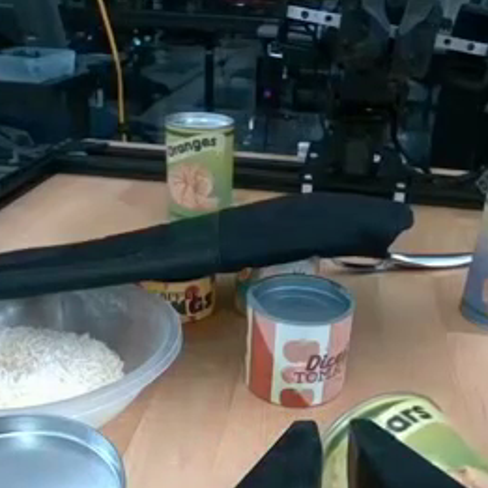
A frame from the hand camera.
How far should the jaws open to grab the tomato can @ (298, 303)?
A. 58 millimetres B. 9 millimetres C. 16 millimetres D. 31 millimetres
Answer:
A
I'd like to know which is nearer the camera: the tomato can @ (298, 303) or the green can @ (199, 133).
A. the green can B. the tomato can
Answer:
B
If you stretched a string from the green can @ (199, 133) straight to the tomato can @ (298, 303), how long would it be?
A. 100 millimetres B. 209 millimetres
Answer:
B
